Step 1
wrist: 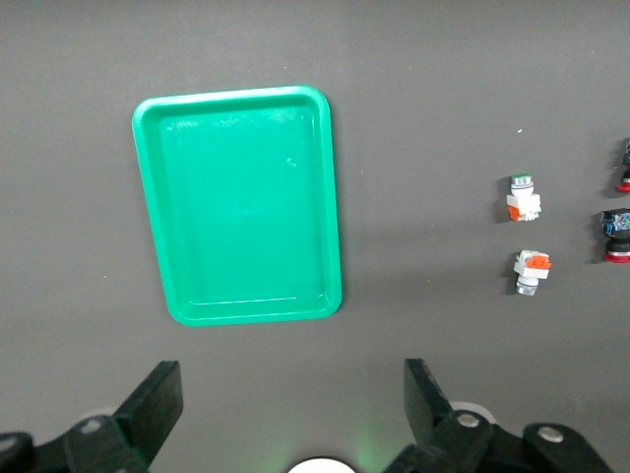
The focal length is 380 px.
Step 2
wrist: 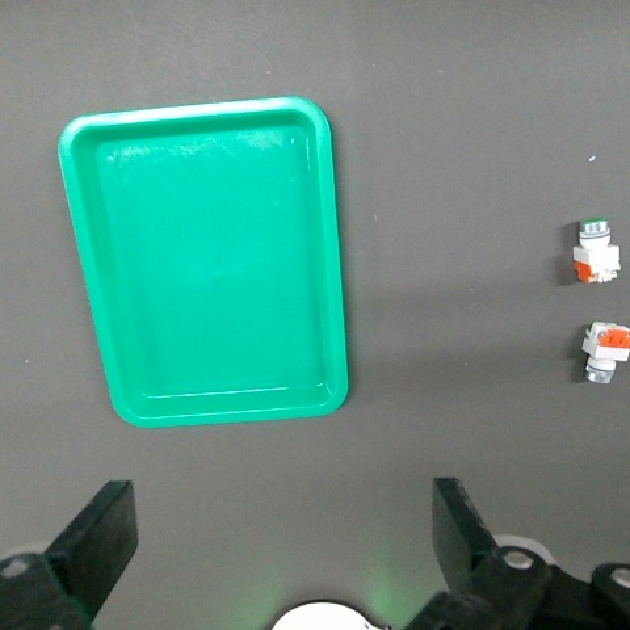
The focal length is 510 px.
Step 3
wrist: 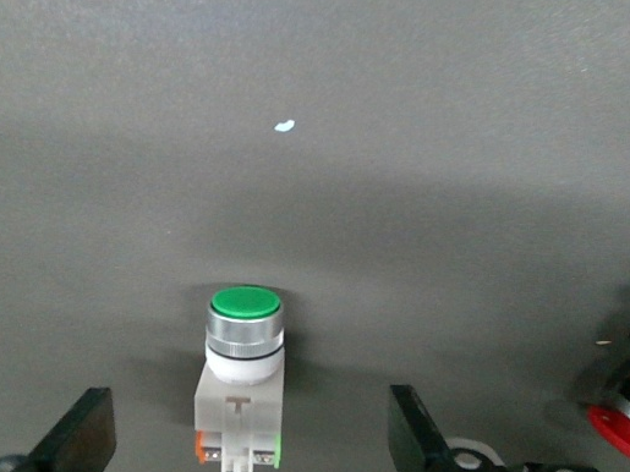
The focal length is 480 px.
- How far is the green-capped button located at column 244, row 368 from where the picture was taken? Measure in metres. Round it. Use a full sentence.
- In this image, the depth of the green-capped button located at column 244, row 368 is roughly 0.16m.
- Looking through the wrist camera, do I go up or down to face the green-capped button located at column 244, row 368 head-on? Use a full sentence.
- The gripper, to aim squarely at the green-capped button located at column 244, row 368, must move in the image up.
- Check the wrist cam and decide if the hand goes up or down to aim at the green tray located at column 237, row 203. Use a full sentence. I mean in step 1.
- The gripper, to aim squarely at the green tray located at column 237, row 203, must move in the image up.
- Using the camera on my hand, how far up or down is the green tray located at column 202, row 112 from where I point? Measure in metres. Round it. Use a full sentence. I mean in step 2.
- Relative to where the jaws point in the wrist view, the green tray located at column 202, row 112 is 0.23m up.
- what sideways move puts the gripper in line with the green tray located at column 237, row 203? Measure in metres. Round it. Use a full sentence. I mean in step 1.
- The side offset from the fingertips to the green tray located at column 237, row 203 works out to 0.11m to the left.
